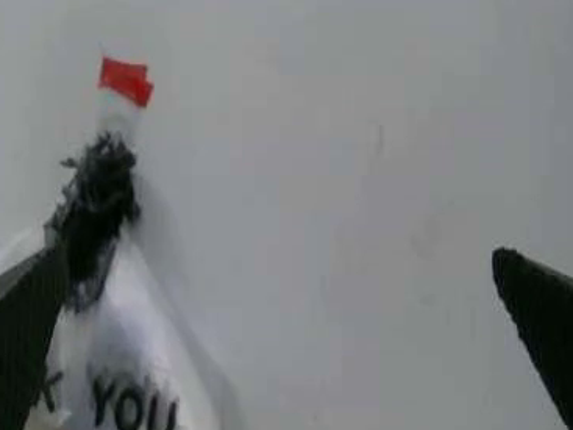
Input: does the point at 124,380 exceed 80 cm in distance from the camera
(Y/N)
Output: N.
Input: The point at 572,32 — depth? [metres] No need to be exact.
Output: 0.51 m.
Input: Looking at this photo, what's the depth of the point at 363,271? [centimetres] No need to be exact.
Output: 48 cm.
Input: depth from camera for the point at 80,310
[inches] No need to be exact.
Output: 18 in.
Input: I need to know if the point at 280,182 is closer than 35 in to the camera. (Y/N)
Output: Y.
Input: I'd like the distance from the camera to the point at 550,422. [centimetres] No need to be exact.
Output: 46 cm.
